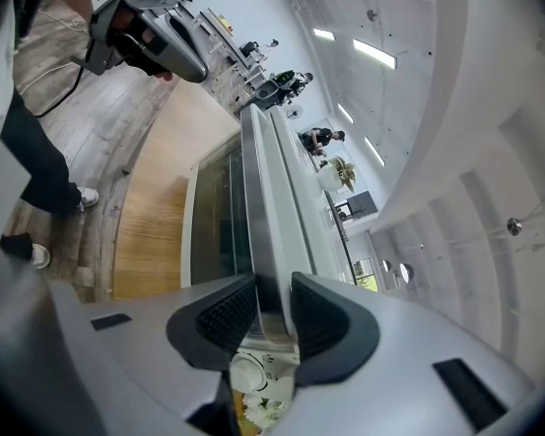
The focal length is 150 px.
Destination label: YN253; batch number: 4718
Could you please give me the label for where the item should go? The item should go to the place labelled YN253.
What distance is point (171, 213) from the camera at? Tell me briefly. About 0.27 meters.
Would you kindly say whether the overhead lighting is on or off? Switched on
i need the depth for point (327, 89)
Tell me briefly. Estimated at 4.29 meters.
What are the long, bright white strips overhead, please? They are ceiling lights.
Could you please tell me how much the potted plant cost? I'm afraid the plant's price can't be told from this photo.
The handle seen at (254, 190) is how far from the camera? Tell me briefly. Maybe 0.12 meters.
